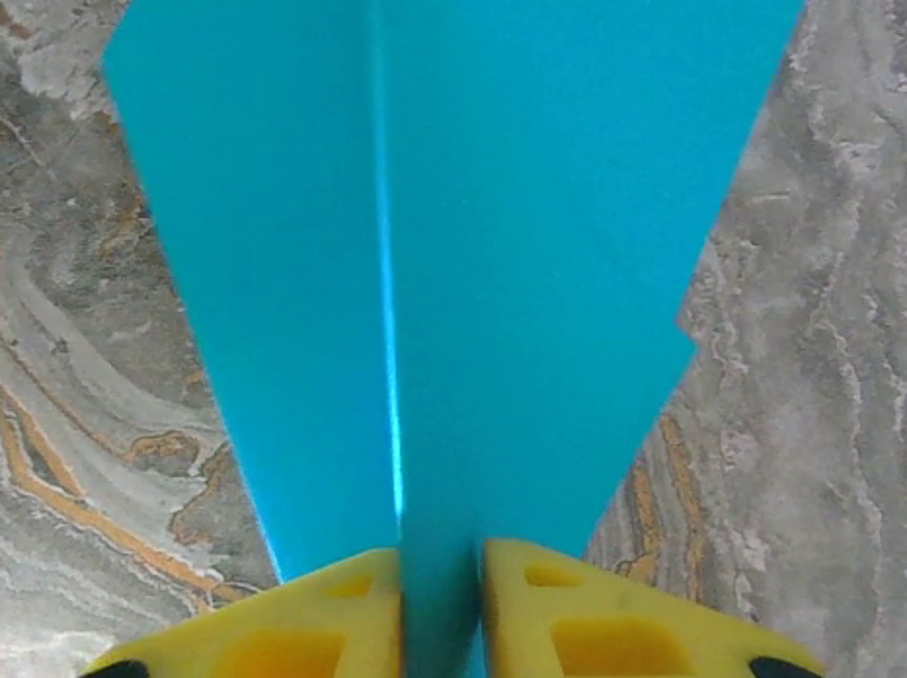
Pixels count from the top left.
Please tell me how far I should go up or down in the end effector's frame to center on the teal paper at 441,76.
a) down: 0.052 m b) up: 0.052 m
b

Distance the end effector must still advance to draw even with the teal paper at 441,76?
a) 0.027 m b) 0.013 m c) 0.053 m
c

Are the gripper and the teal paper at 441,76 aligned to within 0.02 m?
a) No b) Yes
a

